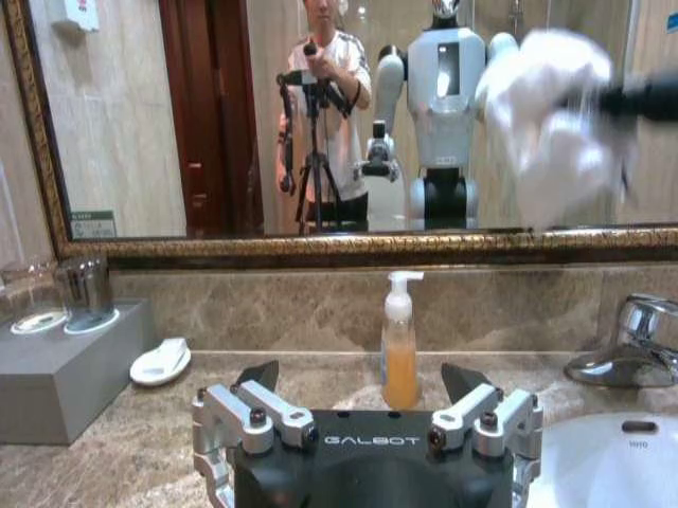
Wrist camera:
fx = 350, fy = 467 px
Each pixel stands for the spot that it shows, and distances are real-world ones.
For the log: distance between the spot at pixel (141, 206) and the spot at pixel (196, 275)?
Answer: The distance is about 0.534 m.
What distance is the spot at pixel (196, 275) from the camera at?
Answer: Depth: 0.607 m.
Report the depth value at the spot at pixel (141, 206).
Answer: 1.004 m from the camera.
